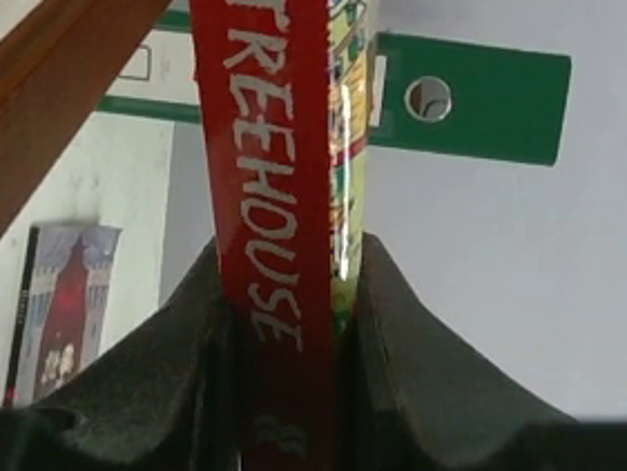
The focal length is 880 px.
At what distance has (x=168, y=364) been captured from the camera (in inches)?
3.48

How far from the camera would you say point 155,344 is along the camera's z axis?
3.70 inches

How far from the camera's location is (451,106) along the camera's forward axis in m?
0.561

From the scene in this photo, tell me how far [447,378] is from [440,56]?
489mm

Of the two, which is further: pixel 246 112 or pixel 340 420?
pixel 340 420

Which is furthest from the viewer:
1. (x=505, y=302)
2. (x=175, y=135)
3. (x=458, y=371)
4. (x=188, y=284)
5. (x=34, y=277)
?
(x=505, y=302)

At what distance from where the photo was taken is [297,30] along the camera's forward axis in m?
0.085

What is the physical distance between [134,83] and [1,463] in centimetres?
56.5

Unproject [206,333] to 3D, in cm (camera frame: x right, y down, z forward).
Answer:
(-1.2, 1.0, 9.7)

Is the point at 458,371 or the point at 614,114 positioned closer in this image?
the point at 458,371

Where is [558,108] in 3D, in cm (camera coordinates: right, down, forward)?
(15.7, -8.2, 55.4)

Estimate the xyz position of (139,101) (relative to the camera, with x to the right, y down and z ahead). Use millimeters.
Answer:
(-117, -90, 583)

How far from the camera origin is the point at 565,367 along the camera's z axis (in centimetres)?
92.8

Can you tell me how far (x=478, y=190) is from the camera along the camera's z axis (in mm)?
889

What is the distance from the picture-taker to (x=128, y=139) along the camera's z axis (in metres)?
0.698

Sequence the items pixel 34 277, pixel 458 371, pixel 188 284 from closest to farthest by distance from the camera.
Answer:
1. pixel 458 371
2. pixel 188 284
3. pixel 34 277

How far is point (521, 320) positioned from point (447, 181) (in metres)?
0.164

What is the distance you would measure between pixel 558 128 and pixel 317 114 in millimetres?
496

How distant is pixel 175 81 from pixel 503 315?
0.486m

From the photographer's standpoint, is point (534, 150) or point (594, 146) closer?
point (534, 150)

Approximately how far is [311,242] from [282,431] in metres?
0.032

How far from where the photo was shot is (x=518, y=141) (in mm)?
564

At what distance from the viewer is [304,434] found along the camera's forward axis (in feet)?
0.389
